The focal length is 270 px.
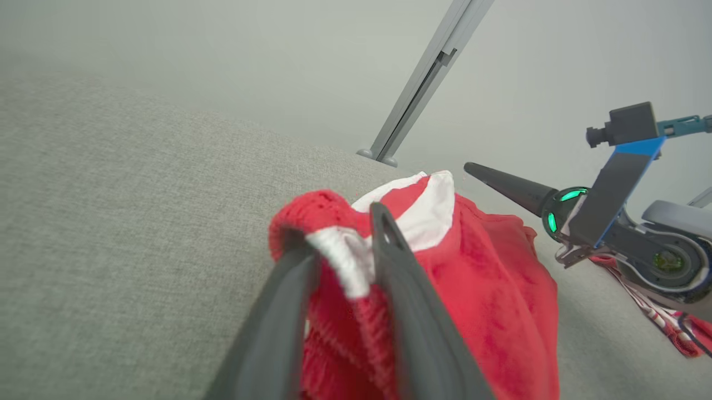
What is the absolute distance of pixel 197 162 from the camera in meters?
0.198

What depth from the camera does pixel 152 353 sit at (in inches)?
4.15

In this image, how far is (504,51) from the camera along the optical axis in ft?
1.751

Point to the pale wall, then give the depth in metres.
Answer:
[222,55], 0.500 metres

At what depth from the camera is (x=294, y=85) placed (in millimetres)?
544

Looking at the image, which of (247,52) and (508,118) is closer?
(247,52)

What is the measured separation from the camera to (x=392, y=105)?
0.589 m

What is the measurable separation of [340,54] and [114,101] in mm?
391

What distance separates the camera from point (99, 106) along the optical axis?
0.668 ft

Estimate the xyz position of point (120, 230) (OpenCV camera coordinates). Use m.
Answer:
(-0.119, 0.020, 0.136)

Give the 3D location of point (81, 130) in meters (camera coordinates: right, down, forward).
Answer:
(-0.185, -0.042, 0.177)

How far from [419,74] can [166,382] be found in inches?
23.14

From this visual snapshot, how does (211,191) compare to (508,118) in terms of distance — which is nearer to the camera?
(211,191)

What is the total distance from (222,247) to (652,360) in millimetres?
411

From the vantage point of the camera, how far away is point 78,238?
125 mm

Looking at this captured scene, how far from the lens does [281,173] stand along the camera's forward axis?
230 millimetres

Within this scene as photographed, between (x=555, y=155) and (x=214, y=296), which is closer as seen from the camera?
(x=214, y=296)
